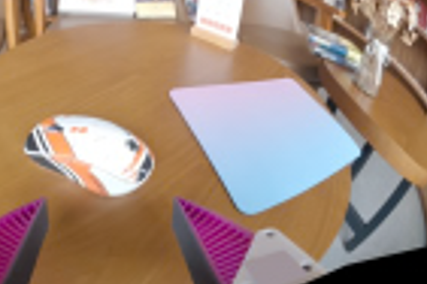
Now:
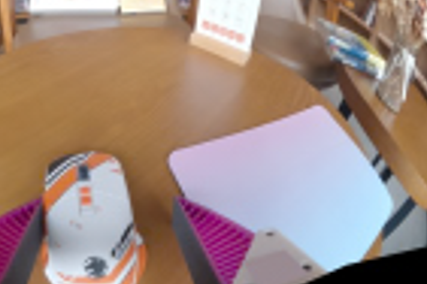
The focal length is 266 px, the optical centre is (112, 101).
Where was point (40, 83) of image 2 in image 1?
[79, 51]
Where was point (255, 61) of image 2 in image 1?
[242, 48]
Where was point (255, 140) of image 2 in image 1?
[232, 90]
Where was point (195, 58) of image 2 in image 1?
[194, 46]
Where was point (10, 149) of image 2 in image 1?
[60, 84]
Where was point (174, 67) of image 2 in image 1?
[176, 48]
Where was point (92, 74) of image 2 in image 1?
[116, 47]
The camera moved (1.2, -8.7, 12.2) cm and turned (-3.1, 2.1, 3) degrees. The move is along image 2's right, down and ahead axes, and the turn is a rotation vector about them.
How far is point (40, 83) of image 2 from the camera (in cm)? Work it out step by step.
In image 1: (79, 51)
Lens distortion: small
Without the rotation = (79, 51) rotated by (3.1, -2.1, -3) degrees = (66, 38)
Parallax in y = 38 − 83 = -45 px
Pixels from centre = 38 − 101 = -63 px
Depth = (focal length × move down − pixels from centre × move ahead) / parallax = (266 × (-8.7) − (-63) × 12.2) / (-45) = (-2314.2 − (-768.6)) / (-45) = -1545.6 / (-45) = 34.3 cm
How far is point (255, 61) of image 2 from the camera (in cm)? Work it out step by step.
In image 1: (242, 48)
Lens distortion: too large to triangulate
Depth by eye ≈ 38.9 cm
